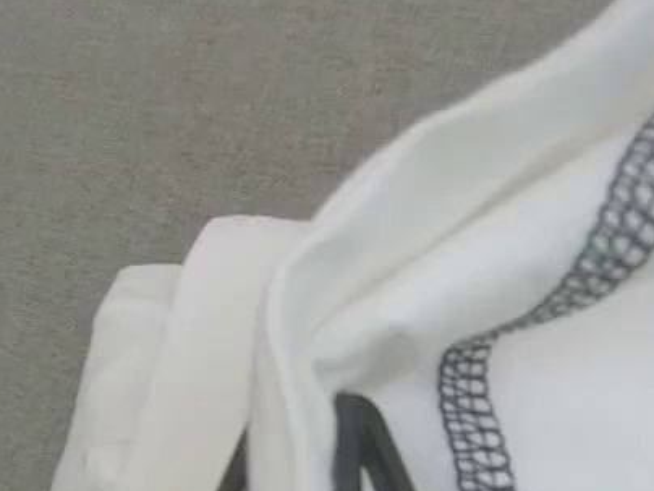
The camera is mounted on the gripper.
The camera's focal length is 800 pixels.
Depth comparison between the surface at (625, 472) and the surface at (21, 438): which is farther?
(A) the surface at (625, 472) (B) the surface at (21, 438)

(B) the surface at (21, 438)

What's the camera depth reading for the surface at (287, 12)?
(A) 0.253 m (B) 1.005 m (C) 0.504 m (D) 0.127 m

(A) 0.253 m

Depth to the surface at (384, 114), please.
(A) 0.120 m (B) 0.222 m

(B) 0.222 m

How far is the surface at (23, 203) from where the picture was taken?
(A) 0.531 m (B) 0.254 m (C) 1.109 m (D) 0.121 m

(B) 0.254 m

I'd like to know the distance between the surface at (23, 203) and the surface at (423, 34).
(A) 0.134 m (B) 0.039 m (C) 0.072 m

(A) 0.134 m

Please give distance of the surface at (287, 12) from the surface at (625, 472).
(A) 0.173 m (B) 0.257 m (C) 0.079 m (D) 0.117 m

(A) 0.173 m

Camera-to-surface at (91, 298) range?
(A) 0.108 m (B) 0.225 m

(B) 0.225 m

